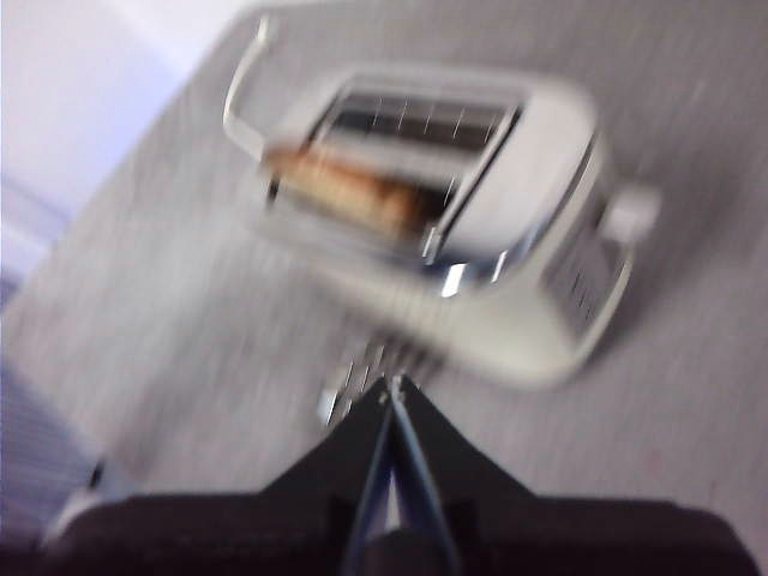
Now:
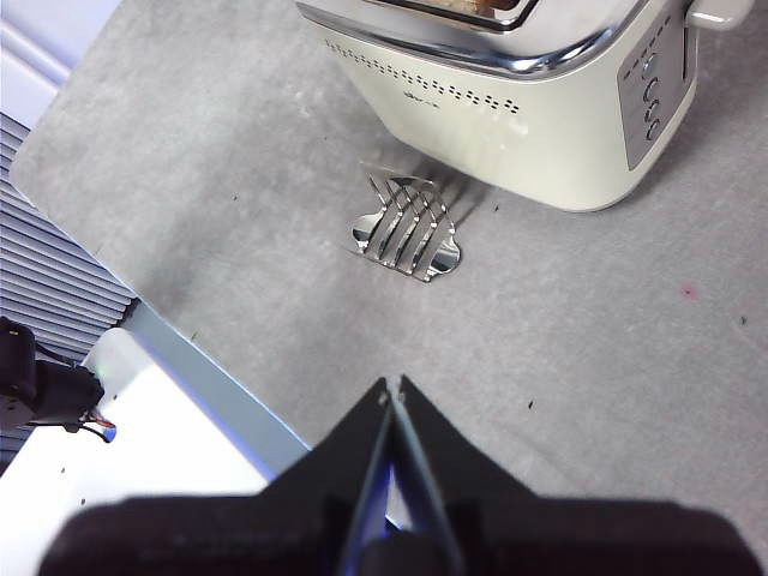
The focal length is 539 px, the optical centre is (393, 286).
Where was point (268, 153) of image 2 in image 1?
[238, 317]
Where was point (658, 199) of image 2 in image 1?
[611, 370]
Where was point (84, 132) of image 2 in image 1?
[66, 296]
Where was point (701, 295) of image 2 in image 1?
[665, 475]
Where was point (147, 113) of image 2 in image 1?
[126, 278]
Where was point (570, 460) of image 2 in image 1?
out of view
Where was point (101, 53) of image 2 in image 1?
[88, 219]
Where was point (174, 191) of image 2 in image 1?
[146, 357]
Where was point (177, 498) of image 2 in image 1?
on the gripper
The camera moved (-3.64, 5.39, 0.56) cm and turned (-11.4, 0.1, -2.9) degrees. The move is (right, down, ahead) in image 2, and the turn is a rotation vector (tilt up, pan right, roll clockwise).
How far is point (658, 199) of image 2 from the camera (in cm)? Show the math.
Match in image 1: (611, 370)
Lens distortion: small
With the camera's turn undone = (611, 370) rotated by (11.4, -0.1, 2.9) degrees = (605, 273)
Disparity in y = 273 − 199 = 74 px
Pixels from centre = 273 − 286 = -13 px
Depth = (focal length × move down − pixels from centre × move ahead) ÷ disparity = (539 × 5.39 − (-13) × 0.56) ÷ 74 = (2905.21 − (-7.28)) ÷ 74 = 2912.49 ÷ 74 = 39.4 cm
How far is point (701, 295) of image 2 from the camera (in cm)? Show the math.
Match in image 1: (665, 475)
Lens distortion: small
With the camera's turn undone = (665, 475) rotated by (11.4, -0.1, 2.9) degrees = (644, 374)
Disparity in y = 374 − 295 = 79 px
Pixels from centre = 374 − 286 = 88 px
Depth = (focal length × move down − pixels from centre × move ahead) ÷ disparity = (539 × 5.39 − 88 × 0.56) ÷ 79 = (2905.21 − 49.28) ÷ 79 = 2855.93 ÷ 79 = 36.2 cm
